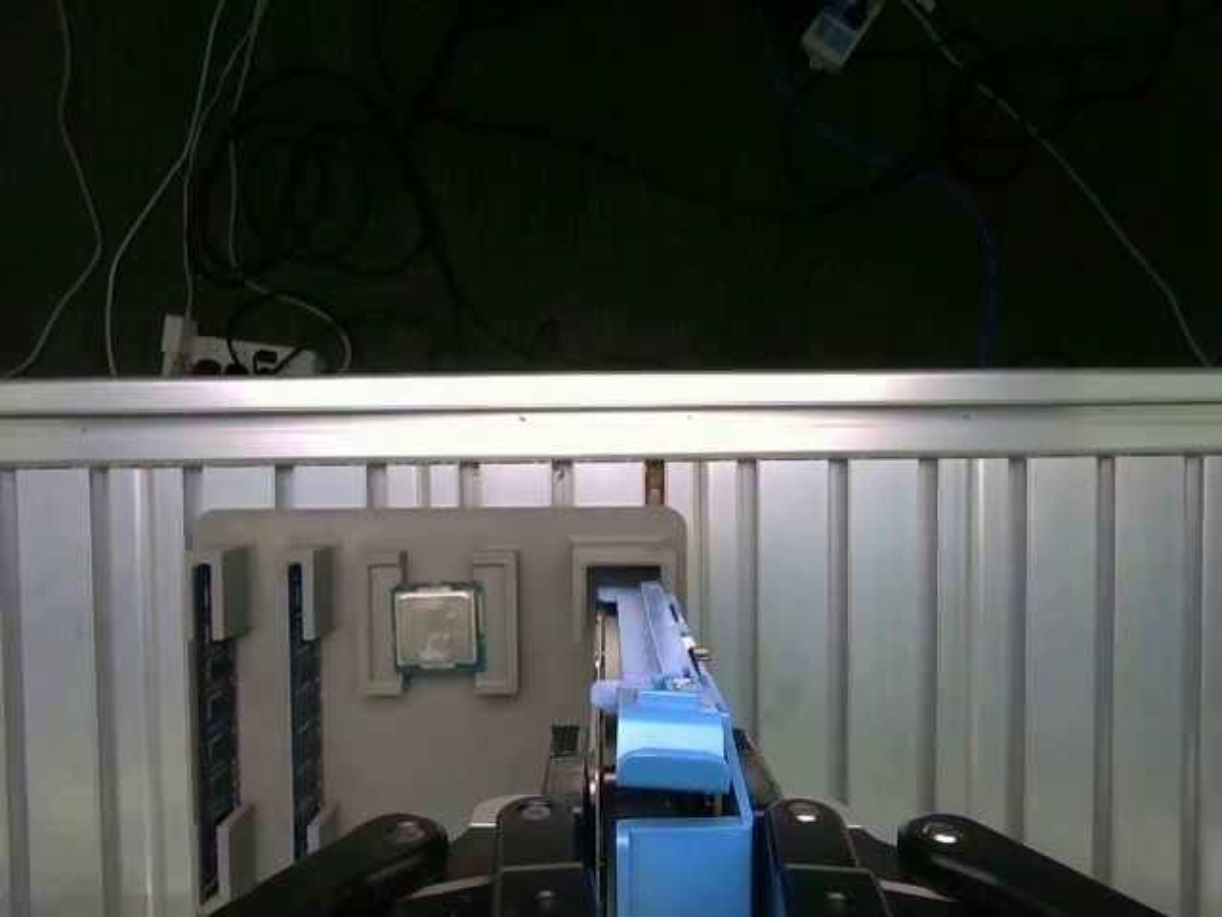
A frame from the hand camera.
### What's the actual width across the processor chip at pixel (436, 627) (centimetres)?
About 3.6 cm

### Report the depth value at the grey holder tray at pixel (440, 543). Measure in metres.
About 0.315 m

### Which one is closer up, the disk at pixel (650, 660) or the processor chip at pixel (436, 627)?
The disk

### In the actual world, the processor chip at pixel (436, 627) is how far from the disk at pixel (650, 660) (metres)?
About 0.154 m

